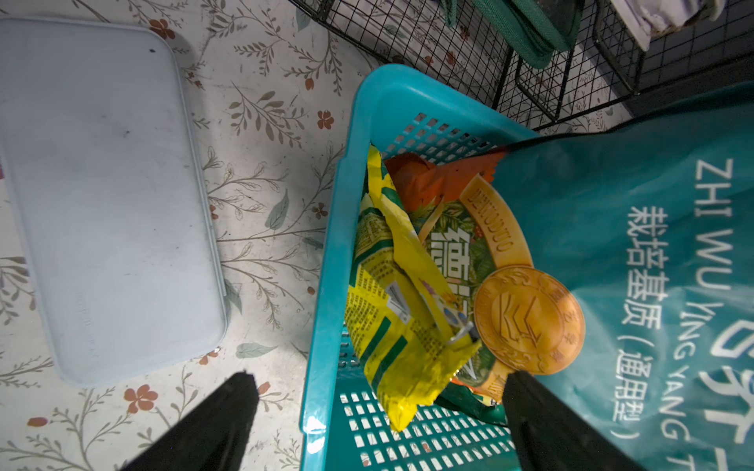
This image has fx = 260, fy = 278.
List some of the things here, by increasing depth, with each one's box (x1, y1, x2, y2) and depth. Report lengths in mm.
yellow plastic packet: [345, 146, 481, 431], 131 mm
white plastic tray: [0, 18, 226, 387], 158 mm
teal plastic basket: [301, 65, 538, 471], 176 mm
green fabric pouch: [474, 0, 584, 69], 210 mm

